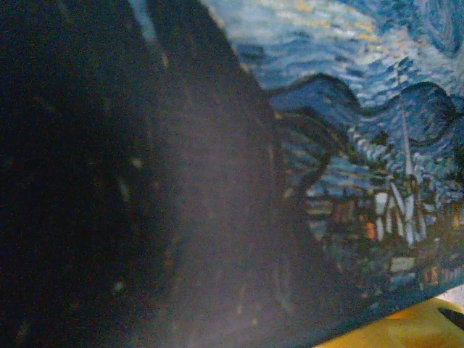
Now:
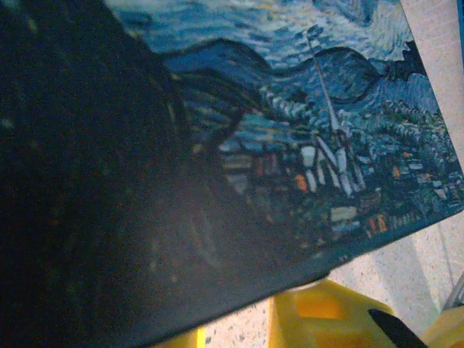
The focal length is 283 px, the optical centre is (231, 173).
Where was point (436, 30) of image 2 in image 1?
out of view
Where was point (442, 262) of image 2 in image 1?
out of view
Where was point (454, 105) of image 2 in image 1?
out of view
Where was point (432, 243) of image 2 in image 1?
out of view
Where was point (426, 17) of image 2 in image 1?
out of view
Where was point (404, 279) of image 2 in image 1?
out of view
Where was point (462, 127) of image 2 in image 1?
out of view
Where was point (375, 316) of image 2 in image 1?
on the gripper
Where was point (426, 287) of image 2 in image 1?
out of view
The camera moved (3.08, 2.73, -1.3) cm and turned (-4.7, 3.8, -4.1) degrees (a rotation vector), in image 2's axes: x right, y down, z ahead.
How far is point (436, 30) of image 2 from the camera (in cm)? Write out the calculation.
Same point in image 1: out of view, so can't triangulate
Estimated depth: about 37.8 cm
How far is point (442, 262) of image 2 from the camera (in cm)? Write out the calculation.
Same point in image 1: out of view, so can't triangulate
Estimated depth: about 37.0 cm
